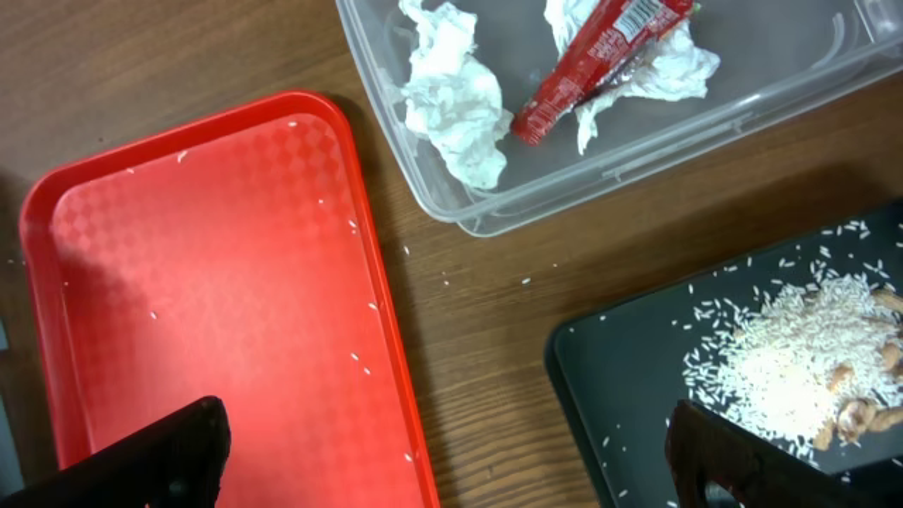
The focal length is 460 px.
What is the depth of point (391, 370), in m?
0.338
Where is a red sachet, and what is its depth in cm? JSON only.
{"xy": [593, 57], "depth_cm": 29.5}
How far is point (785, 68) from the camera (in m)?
0.305
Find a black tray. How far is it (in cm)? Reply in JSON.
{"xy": [637, 381], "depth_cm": 31.1}
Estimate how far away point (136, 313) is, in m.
0.373
